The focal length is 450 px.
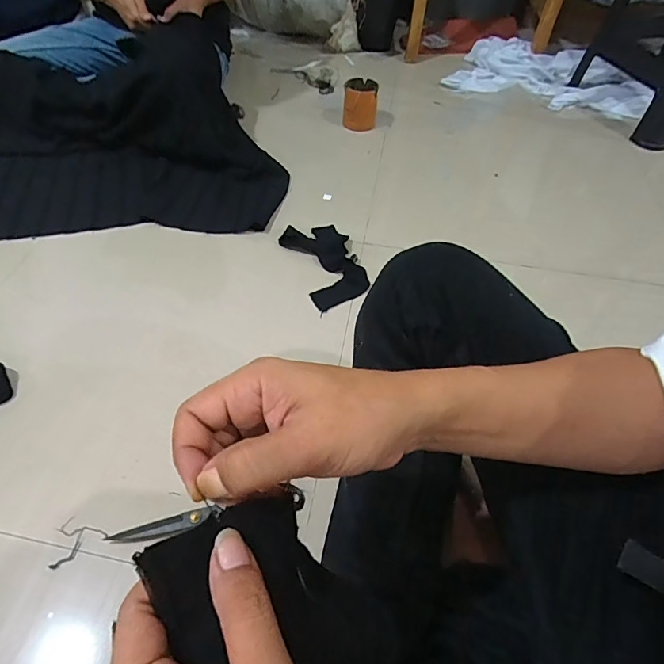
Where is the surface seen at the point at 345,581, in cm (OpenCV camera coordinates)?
(1.2, 23.0, 42.8)

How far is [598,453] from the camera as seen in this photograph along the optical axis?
336 mm

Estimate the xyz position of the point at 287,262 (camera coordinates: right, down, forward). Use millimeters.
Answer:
(-82, -127, 820)

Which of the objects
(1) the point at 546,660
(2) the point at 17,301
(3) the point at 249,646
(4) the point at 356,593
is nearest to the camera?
(3) the point at 249,646

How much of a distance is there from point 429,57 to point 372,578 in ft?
4.680

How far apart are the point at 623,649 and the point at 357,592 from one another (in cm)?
20.4

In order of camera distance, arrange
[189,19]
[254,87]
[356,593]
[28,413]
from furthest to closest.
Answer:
[254,87] > [189,19] > [28,413] > [356,593]

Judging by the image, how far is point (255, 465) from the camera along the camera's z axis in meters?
0.218

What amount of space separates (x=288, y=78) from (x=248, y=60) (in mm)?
140

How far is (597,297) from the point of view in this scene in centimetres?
84.5

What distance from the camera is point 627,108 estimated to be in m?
1.217

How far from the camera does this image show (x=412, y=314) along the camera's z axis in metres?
0.416

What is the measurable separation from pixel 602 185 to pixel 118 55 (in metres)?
1.244

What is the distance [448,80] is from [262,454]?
1.339m

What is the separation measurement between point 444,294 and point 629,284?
600 millimetres

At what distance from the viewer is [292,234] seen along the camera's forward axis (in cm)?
84.2

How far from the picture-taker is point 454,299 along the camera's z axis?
405 millimetres

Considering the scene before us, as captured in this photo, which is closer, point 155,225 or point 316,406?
point 316,406

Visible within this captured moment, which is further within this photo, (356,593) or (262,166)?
(262,166)

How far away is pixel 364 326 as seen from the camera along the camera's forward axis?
1.478 ft

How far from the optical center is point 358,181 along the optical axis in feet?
3.399

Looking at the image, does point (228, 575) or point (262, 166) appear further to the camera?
point (262, 166)

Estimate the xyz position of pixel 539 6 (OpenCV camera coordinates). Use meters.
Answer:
(0.612, -0.963, 1.336)
